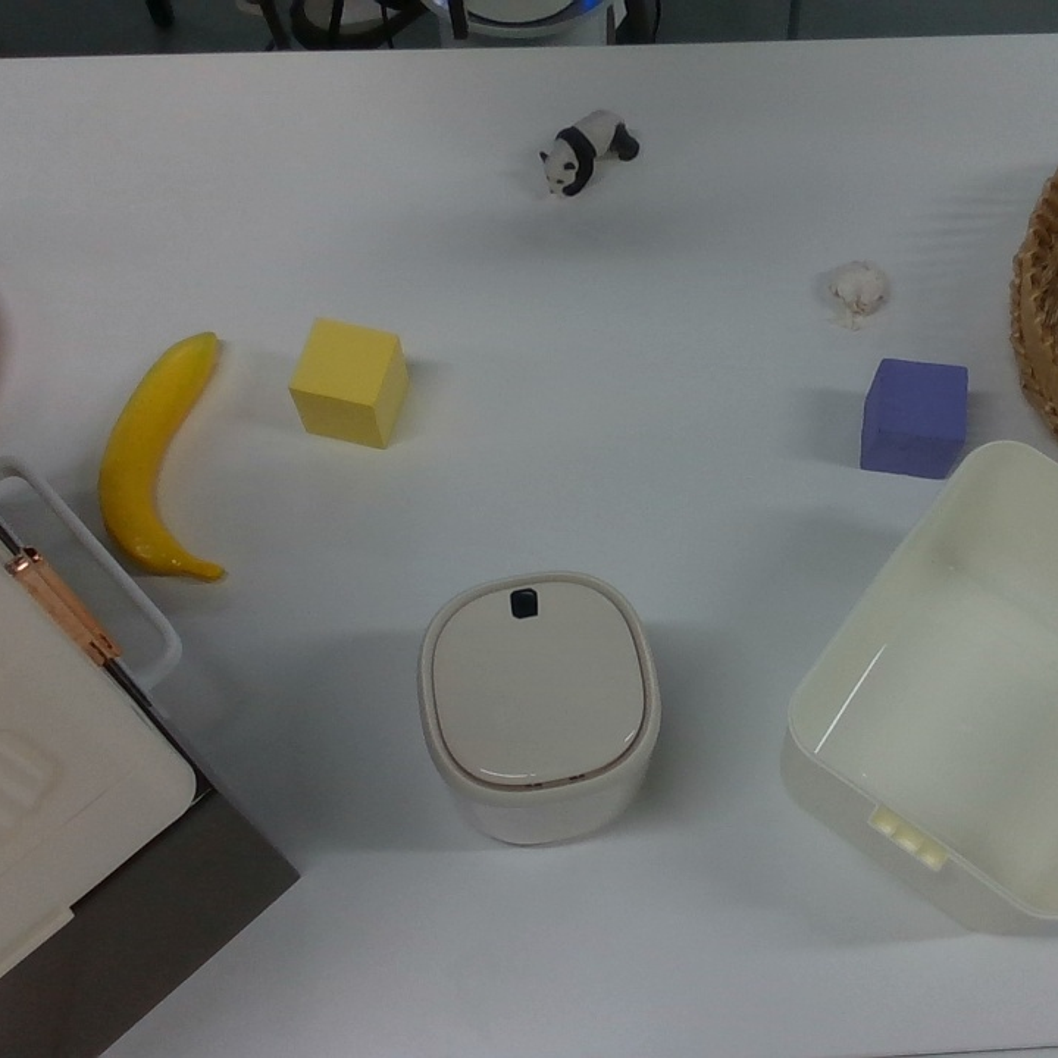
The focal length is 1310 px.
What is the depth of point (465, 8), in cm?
67.0
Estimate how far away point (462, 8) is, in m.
0.667
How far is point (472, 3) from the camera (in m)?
0.667
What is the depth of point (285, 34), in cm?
67.7
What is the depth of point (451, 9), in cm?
66.5
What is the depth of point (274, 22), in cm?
66.7
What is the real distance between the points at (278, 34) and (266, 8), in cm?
2.0
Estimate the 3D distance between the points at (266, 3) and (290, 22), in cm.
3.3
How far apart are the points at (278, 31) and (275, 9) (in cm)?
1.4
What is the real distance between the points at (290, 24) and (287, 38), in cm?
1.2
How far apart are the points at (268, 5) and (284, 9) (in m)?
0.023
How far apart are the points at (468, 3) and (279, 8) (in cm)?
9.6
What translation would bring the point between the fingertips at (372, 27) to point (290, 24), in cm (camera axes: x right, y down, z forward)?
-4.2, 0.0, -0.4
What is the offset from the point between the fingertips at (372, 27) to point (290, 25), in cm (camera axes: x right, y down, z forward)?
-4.2, 0.1, -0.4
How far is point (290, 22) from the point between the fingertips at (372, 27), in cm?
4.2
